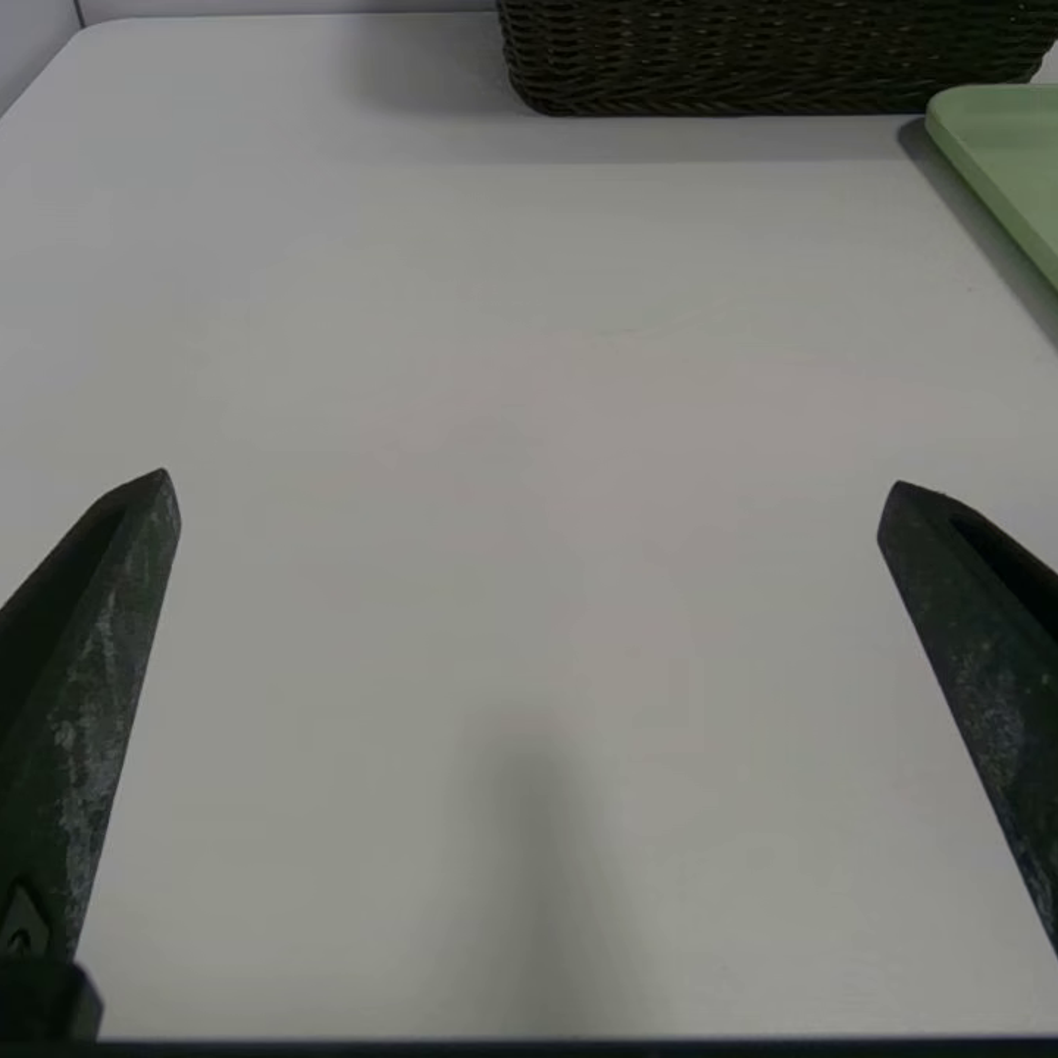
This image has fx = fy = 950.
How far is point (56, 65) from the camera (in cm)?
50.7
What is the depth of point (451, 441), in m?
0.272
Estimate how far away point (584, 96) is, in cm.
42.7
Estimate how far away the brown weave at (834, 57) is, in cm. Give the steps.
Real size ~ 23.4 cm
Edges: (506, 57), (1042, 57)
Size in pixels = 1042 - 506 = 536 px
Distance from the camera = focal length * real size / size in pixels = 950 * 23.4 / 536 = 41.5 cm
